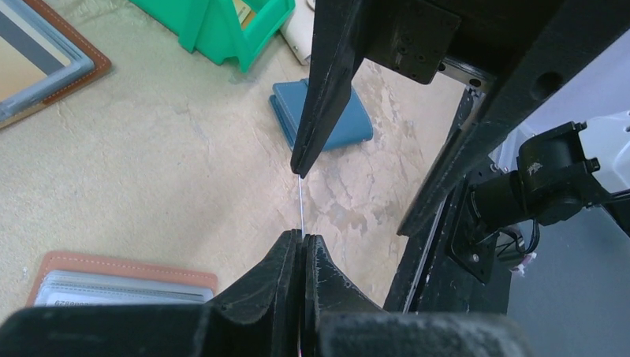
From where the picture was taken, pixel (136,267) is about twenty-three centimetres away.
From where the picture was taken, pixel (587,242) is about fifty-nine centimetres away.
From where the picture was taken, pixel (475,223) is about forty-two centimetres away.
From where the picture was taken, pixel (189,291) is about twenty-three centimetres away.
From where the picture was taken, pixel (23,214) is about twenty-one centimetres away.
